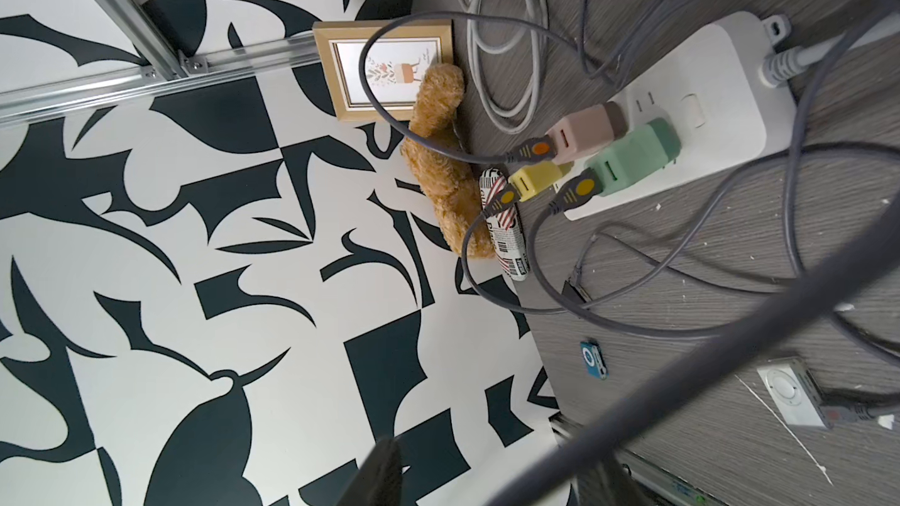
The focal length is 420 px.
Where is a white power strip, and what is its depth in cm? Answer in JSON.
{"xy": [701, 88], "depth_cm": 24.0}
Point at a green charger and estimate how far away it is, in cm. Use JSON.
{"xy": [646, 151], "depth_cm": 25.5}
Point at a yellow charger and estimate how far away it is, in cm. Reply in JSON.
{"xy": [533, 179], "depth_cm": 36.7}
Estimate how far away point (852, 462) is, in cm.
25.9
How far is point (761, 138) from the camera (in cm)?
21.9
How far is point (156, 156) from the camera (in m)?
0.661
